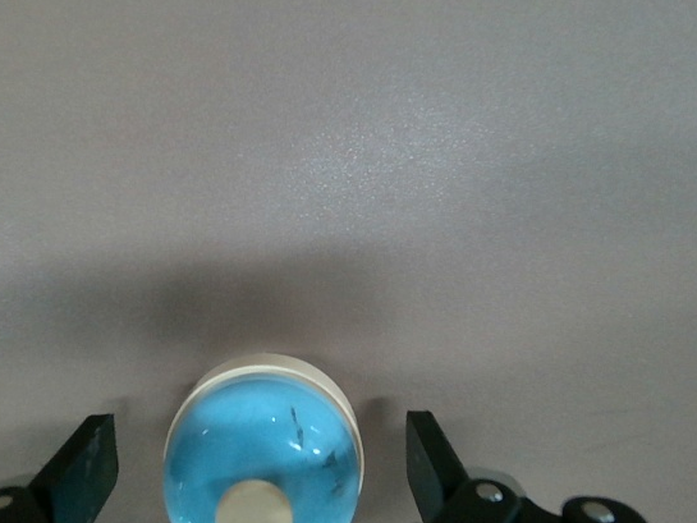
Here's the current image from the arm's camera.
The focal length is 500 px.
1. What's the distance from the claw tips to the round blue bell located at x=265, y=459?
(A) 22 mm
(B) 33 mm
B
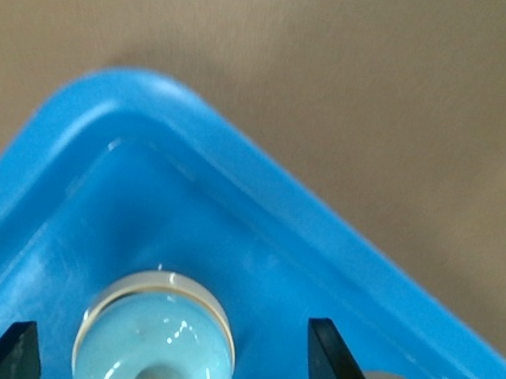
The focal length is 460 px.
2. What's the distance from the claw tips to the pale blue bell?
11 mm
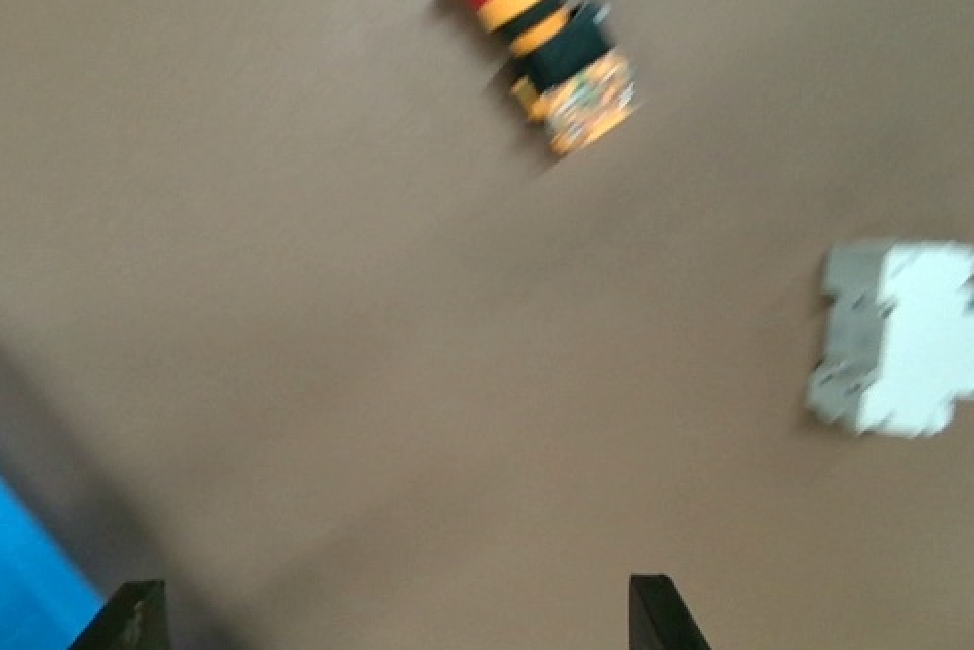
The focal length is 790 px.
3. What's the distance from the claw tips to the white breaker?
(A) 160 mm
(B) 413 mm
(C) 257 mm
C
